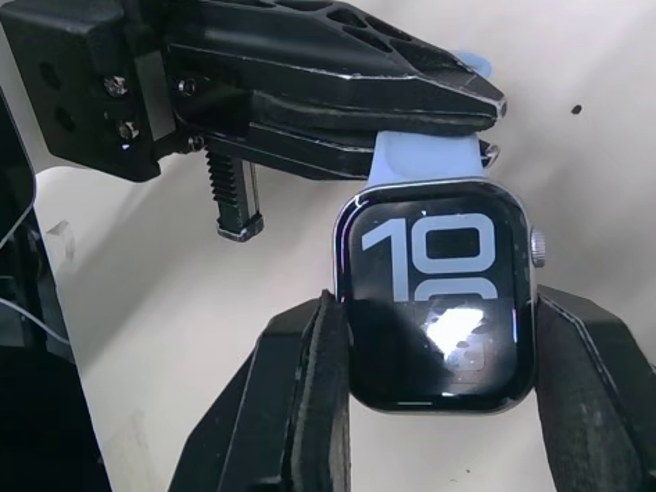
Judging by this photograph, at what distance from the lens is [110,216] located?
0.296 metres

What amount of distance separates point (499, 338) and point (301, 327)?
0.108 ft

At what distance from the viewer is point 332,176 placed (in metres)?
0.119

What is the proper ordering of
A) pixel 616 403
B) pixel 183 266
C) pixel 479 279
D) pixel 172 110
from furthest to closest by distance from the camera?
pixel 183 266
pixel 172 110
pixel 479 279
pixel 616 403

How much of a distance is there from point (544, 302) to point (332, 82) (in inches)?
2.25

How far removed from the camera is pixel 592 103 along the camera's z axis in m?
0.160

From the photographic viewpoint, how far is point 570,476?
74 millimetres

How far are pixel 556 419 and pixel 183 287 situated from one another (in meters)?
0.190

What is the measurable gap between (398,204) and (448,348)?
26mm

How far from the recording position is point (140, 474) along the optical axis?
22.8 centimetres

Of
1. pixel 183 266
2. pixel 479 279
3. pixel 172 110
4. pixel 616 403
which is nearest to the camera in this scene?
pixel 616 403

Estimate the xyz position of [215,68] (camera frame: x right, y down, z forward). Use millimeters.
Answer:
(-24, -38, 119)

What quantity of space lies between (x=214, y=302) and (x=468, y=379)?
155 millimetres

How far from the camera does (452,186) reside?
9.4 cm

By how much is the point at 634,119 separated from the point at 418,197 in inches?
3.79

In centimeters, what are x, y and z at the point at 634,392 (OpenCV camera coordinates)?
(3.6, 1.7, 6.1)

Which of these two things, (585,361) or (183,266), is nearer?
(585,361)

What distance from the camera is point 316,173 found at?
0.121 metres

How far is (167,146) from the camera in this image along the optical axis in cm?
13.2

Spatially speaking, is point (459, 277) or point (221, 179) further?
point (221, 179)

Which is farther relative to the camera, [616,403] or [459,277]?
[459,277]

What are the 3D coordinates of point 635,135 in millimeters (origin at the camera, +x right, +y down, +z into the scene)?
(89, -32, 150)

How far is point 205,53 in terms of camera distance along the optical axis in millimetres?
118
